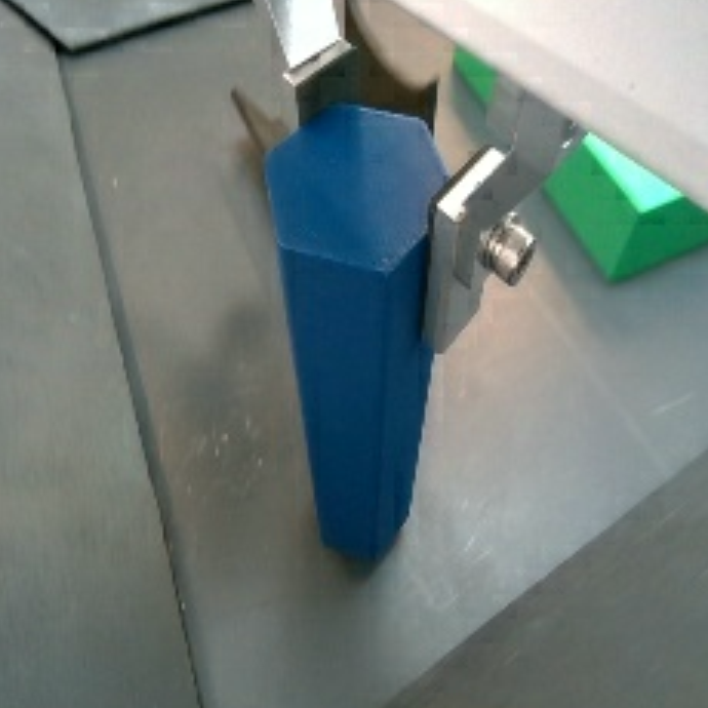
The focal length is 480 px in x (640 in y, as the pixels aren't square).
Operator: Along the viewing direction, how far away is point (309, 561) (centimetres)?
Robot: ~24.2 cm
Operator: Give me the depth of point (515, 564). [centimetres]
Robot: ~23.9 cm
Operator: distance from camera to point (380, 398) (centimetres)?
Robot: ~14.2 cm
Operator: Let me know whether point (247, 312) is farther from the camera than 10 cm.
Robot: yep
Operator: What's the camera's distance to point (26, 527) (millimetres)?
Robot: ~197 mm
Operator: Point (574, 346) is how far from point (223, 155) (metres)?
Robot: ~0.286 m
